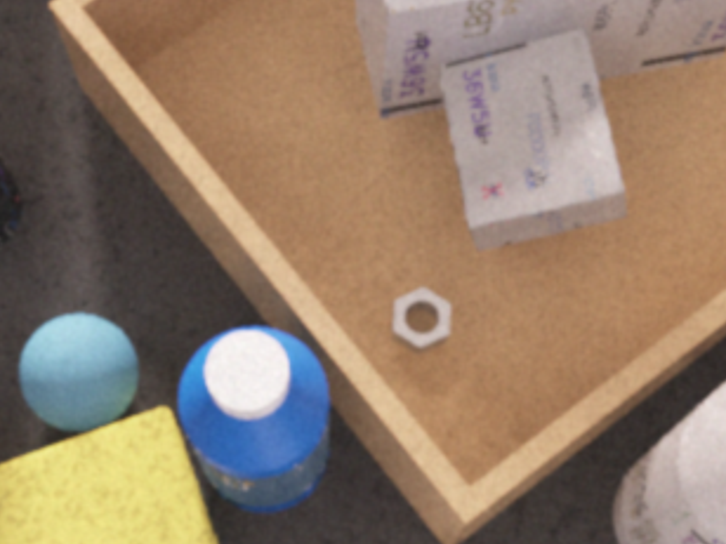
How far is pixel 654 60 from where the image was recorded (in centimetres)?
62.7

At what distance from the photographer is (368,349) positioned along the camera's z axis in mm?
579

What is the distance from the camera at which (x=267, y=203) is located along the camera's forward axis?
60.5 cm

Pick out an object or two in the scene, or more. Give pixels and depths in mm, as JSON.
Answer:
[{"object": "box", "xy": [531, 142], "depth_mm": 553}]

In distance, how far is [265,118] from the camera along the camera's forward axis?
24.51 inches

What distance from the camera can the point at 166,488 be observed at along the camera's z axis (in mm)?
515

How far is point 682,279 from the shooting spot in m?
0.596

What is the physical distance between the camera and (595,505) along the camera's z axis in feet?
1.830

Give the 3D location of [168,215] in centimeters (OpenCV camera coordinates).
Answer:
(-9.7, -2.8, 60.5)

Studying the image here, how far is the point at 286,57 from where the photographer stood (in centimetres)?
63.6
